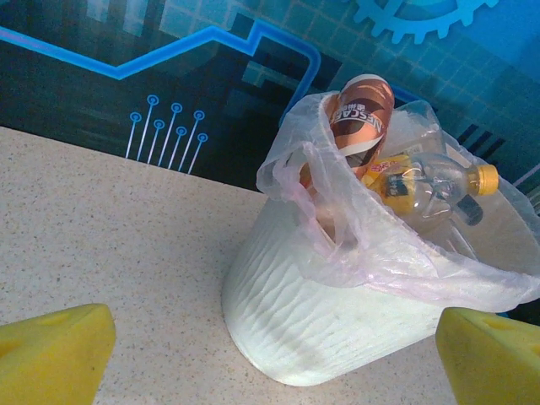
What's the camera's distance to the bin at 312,311? Tell me briefly.
I'd say 12.4 inches.
nearer the camera? the surface at 441,135 or the surface at 73,234
Tell me briefly.
Closer: the surface at 441,135
Please give distance of the surface at 379,176 from the bin at 312,311. Tell me briefly.
Just about 5.8 inches.
Say which is more distant from the camera: the surface at 291,69 or the surface at 379,176. Tell me briefly.
It's the surface at 291,69.
Given the surface at 333,93 and the surface at 30,343, return the one farther from the camera. Tell me briefly.
Probably the surface at 333,93.
At what distance from the camera does the surface at 127,293 appear? Tell me briefly.
Its depth is about 16.3 inches.
